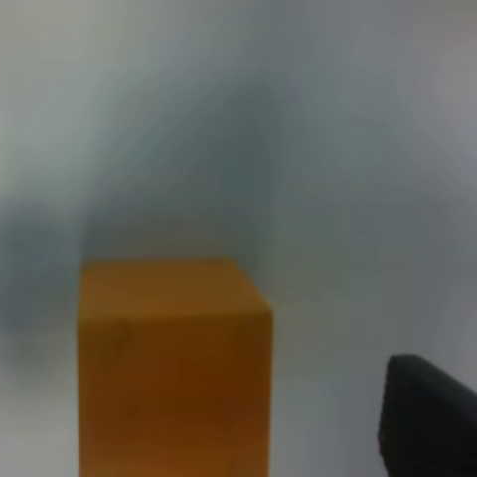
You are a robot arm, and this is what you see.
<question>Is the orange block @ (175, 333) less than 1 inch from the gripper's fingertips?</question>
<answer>yes</answer>
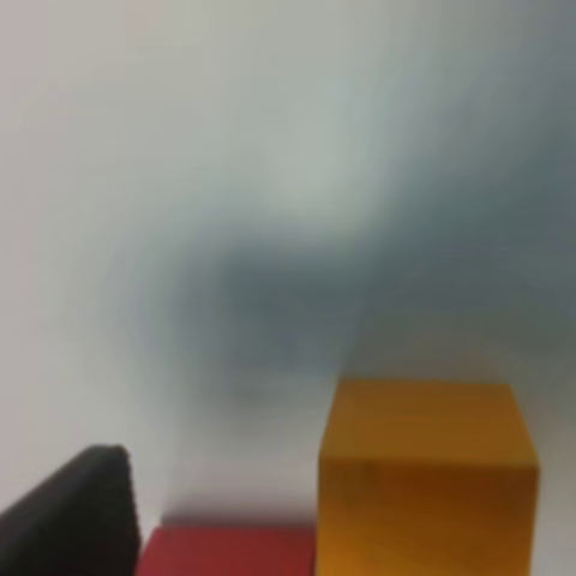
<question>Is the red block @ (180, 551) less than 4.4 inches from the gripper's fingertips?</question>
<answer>yes</answer>
